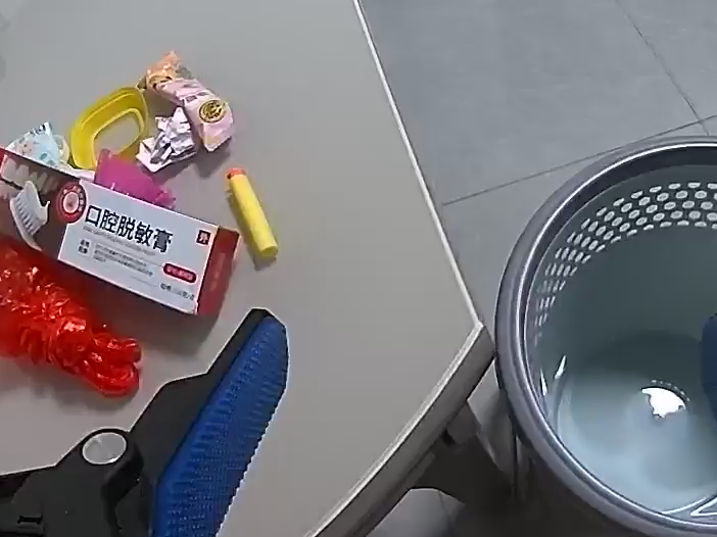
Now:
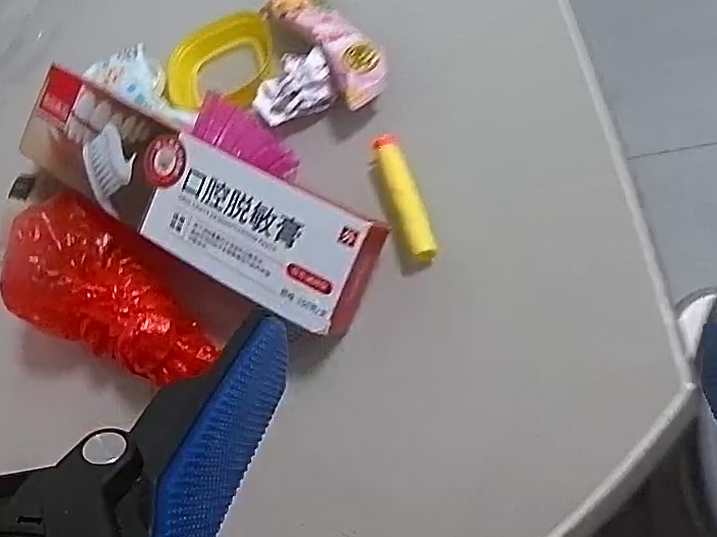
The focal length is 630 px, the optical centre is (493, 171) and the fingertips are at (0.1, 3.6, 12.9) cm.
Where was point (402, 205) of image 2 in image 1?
[249, 217]
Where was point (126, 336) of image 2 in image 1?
[54, 337]
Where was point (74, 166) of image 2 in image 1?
[4, 217]
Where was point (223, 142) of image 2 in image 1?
[115, 186]
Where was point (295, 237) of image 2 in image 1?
[167, 243]
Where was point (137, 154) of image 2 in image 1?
[50, 200]
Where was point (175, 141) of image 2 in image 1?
[77, 186]
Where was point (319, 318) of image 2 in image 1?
[189, 301]
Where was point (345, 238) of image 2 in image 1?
[201, 238]
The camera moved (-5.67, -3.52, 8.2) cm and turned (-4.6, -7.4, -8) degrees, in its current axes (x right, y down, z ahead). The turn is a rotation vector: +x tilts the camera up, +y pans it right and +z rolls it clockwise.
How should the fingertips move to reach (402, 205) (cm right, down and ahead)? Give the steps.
Match in image 1: (249, 217)
Lens distortion: small
With the camera's turn undone = (249, 217) rotated by (4.6, 7.4, 8) degrees = (338, 138)
Parallax in y = 138 - 205 = -67 px
Pixels from centre = 138 - 171 = -33 px
Depth = (focal length * move down - pixels from centre * move ahead) / parallax = (630 * (-3.52) - (-33) * 8.2) / (-67) = (-2217.6 - (-270.6)) / (-67) = -1947 / (-67) = 29.1 cm
Right of the camera = (x - centre x) * depth / focal length = (402 - 493) * 29.1 / 630 = -4.2 cm
Down from the camera = (y - centre y) * depth / focal length = (205 - 171) * 29.1 / 630 = 1.6 cm
Offset = (right, down, depth) - fingertips = (-4.2, 1.6, 29.1) - (0.1, 3.6, 12.9) = (-4.3, -2.0, 16.2) cm
Would closing now pinch that exact spot? no
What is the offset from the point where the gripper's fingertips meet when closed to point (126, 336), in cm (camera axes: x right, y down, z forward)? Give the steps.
Match in image 1: (54, 337)
Lens distortion: large, but it mostly cancels out here
With the camera's turn undone = (54, 337) rotated by (4.6, 7.4, 8) degrees = (157, 222)
Parallax in y = 222 - 336 = -114 px
Pixels from centre = 222 - 171 = 51 px
Depth = (focal length * move down - pixels from centre * move ahead) / parallax = (630 * (-3.52) - 51 * 8.2) / (-114) = (-2217.6 - 418.2) / (-114) = -2635.8 / (-114) = 23.1 cm
Right of the camera ~ -15.8 cm
Down from the camera ~ 7.2 cm
Offset = (right, down, depth) - fingertips = (-15.8, 7.2, 23.1) - (0.1, 3.6, 12.9) = (-15.9, 3.6, 10.2) cm
Would closing now pinch that exact spot? no
